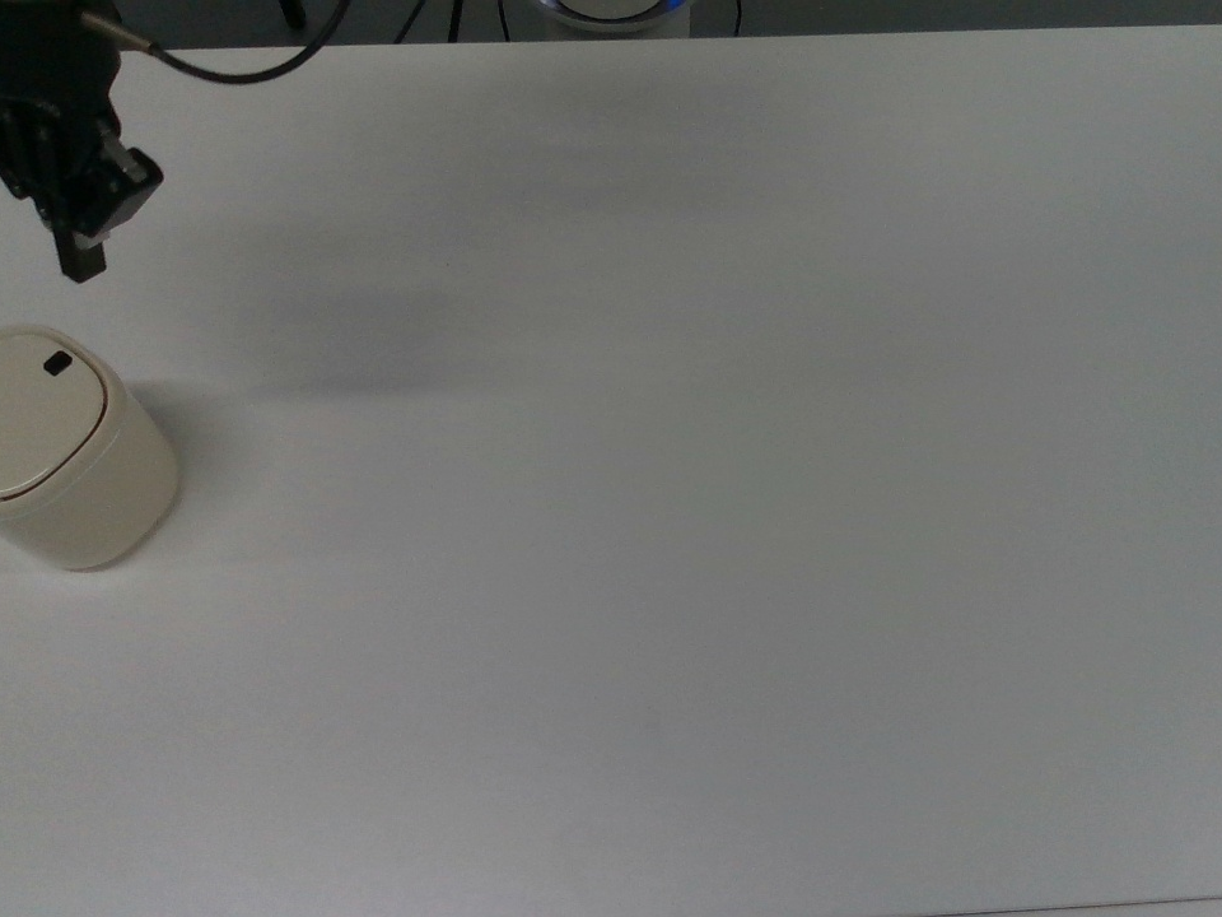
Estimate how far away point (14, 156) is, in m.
0.61
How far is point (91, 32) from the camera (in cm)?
55.9
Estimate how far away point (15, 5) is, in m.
0.54
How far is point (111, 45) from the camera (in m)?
0.57
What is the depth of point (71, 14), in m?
0.56
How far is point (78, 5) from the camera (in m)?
0.55
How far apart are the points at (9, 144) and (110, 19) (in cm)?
9.5
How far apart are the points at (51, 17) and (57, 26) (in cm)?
0.5
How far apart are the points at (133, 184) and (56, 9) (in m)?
0.09
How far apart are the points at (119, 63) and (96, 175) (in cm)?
7.0
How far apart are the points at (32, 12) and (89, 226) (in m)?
0.12
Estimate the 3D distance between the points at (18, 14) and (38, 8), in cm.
1.1
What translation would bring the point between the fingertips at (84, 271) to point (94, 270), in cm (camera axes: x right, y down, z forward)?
1.2, 0.1, -1.1
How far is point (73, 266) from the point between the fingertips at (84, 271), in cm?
1.8
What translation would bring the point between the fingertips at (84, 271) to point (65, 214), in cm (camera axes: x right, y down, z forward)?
1.4, -2.4, -4.5
